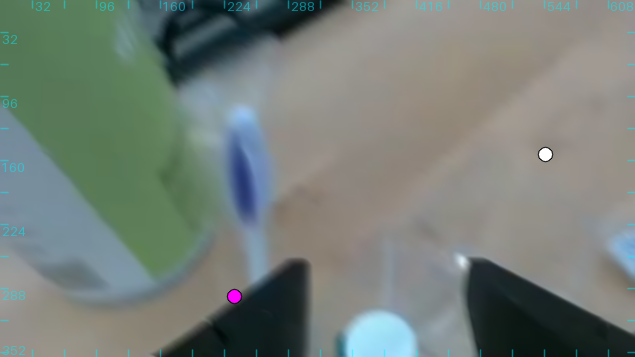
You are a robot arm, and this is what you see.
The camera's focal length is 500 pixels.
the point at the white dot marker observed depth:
30 centimetres
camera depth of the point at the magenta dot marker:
27 centimetres
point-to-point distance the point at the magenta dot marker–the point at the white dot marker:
20 centimetres
